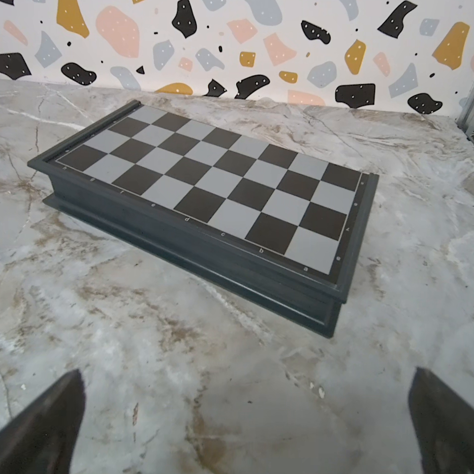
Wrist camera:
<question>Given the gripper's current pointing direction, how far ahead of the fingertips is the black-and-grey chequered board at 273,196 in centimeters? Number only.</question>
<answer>15.9</answer>
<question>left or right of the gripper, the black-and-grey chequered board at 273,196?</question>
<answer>right</answer>
